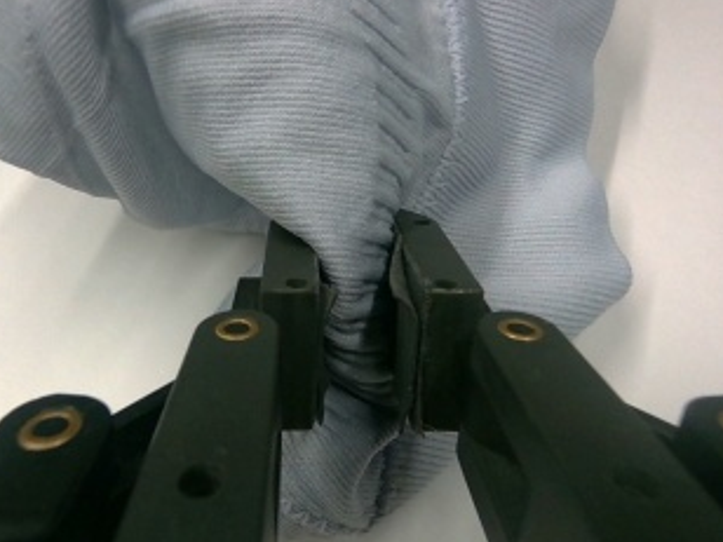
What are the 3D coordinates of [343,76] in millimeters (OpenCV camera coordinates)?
(-3, -35, 93)

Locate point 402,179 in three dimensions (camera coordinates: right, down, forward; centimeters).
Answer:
(0.8, -1.9, 10.9)

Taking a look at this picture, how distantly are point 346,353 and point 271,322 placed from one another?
0.03 meters

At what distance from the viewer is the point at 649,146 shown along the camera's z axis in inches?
6.29

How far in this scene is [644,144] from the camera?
0.16 meters

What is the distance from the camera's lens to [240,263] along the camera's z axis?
0.16 meters

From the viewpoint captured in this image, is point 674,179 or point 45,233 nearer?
point 674,179

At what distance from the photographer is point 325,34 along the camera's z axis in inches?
3.55

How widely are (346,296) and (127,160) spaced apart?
0.182 feet

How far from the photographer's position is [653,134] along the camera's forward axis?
0.530 feet

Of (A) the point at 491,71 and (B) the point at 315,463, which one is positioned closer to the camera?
(B) the point at 315,463

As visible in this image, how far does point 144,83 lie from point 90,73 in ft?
0.03

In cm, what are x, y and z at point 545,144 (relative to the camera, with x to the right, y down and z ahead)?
(4.7, -3.3, 13.5)

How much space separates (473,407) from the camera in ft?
0.27

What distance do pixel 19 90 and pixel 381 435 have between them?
0.324 feet

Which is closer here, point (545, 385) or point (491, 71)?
point (545, 385)

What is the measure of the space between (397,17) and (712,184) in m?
0.11

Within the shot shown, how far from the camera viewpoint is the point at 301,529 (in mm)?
105

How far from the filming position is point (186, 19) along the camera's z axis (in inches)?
3.34

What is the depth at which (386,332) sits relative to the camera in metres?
0.10

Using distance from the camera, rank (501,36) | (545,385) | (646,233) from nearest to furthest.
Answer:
(545,385), (501,36), (646,233)

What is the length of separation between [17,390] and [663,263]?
195 mm

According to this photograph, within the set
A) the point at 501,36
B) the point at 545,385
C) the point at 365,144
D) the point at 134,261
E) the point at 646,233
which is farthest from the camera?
the point at 134,261
